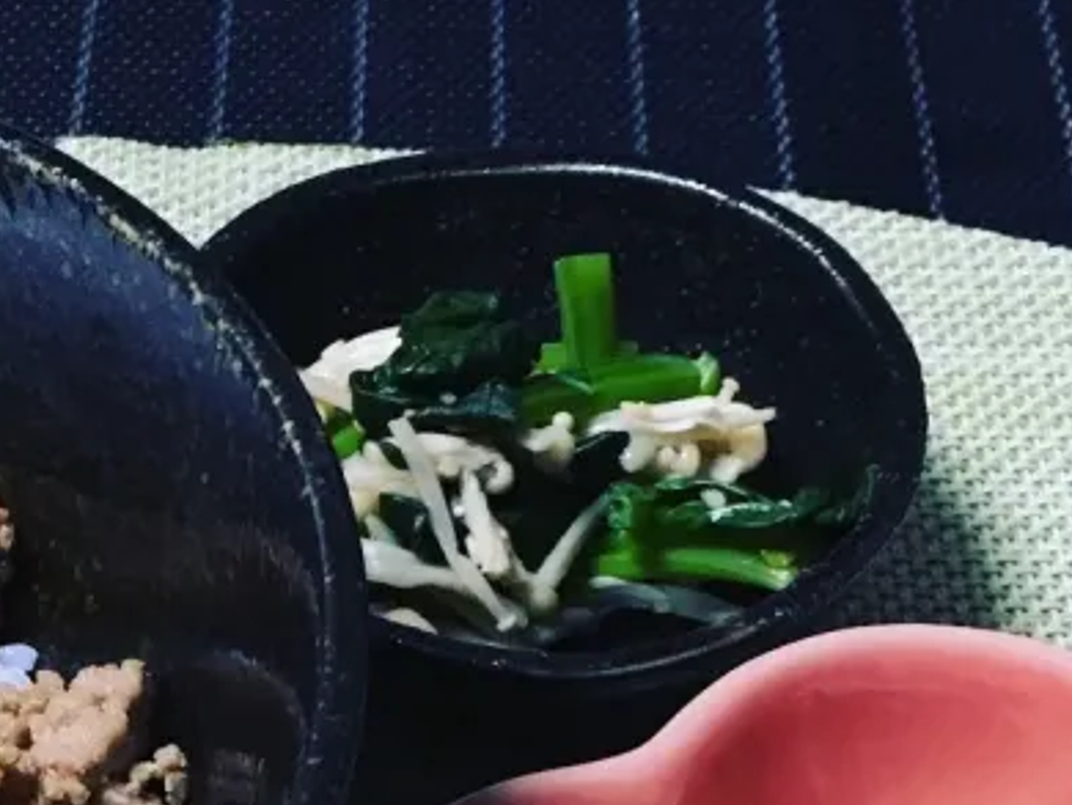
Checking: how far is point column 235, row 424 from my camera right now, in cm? Around 49 cm.
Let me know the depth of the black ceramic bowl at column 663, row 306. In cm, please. Around 60 cm.
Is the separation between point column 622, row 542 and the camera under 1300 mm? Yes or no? Yes.
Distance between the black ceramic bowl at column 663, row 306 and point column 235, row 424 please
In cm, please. Around 13 cm.
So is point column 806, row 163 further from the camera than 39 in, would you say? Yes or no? No.
